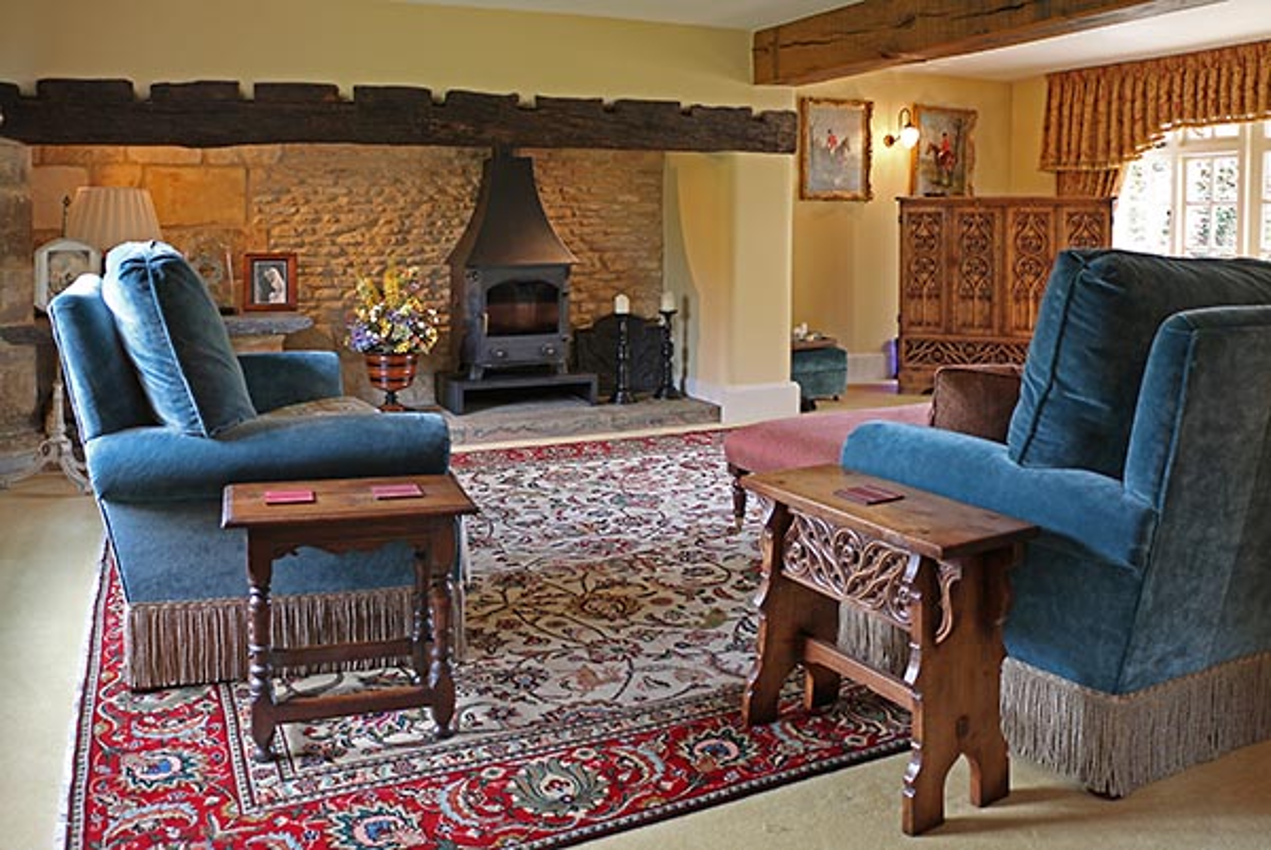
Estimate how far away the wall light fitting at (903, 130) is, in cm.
922.7
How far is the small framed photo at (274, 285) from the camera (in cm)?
669.5
